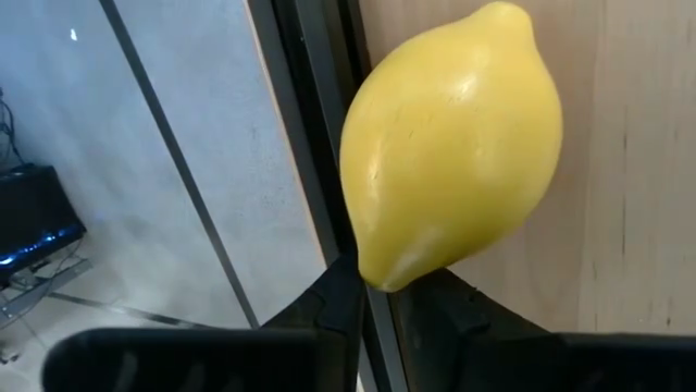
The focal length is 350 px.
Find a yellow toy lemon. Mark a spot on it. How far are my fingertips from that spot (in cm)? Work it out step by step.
Where the fingertips would meet: pixel (383, 260), depth ≈ 11.0 cm
Yellow toy lemon: pixel (451, 142), depth ≈ 6.9 cm
Ahead = object depth - fingertip depth = 6.9 - 11.0 = -4.1 cm
Right of the fingertips ≈ 1.0 cm
Down from the fingertips ≈ -3.0 cm
Total distance = √(ahead² + right² + down²) = √((-4.1)² + 1.0² + (-3.0)²) = 5.2 cm
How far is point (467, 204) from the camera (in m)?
0.073
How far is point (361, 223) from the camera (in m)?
0.081
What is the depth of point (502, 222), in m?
0.076
